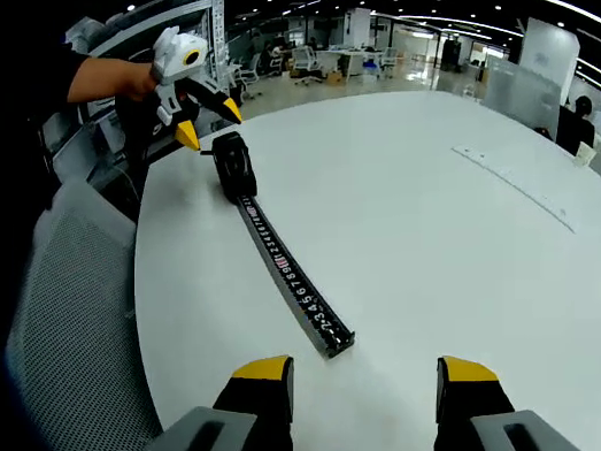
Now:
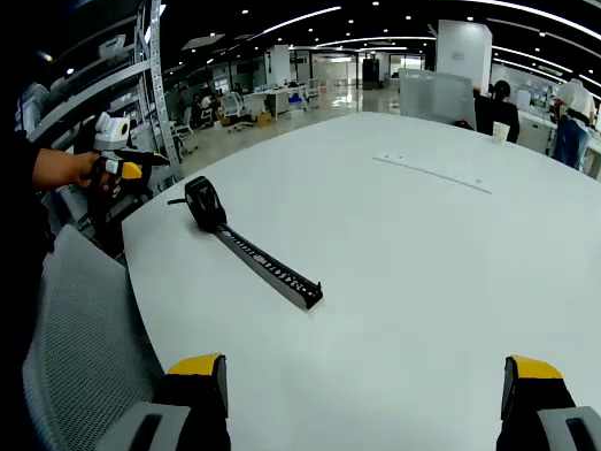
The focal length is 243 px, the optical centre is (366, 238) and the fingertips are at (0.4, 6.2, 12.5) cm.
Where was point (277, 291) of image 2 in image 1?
[292, 313]
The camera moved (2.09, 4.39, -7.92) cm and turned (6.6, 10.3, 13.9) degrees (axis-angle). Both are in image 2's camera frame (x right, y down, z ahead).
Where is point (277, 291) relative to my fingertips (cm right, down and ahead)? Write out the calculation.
Match in image 1: (292, 313)
Lens distortion: small
Corrected for the turn = (292, 313) rotated by (-6.6, -10.3, -13.9) degrees = (263, 375)
Parallax in y = 375 - 291 = 84 px
Pixels from centre = 375 - 238 = 137 px
Depth = (focal length · move down - pixels from centre · move ahead) / parallax = (243 · 4.39 - 137 · (-7.92)) / 84 = (1066.77 - (-1085.04)) / 84 = 2151.81 / 84 = 25.6 cm
Right of the camera ≈ -10.0 cm
Down from the camera ≈ 6.0 cm
Offset = (right, down, depth) - fingertips = (-10.0, 6.0, 25.6) - (0.4, 6.2, 12.5) = (-10.4, -0.2, 13.1) cm
Between the fingers? no
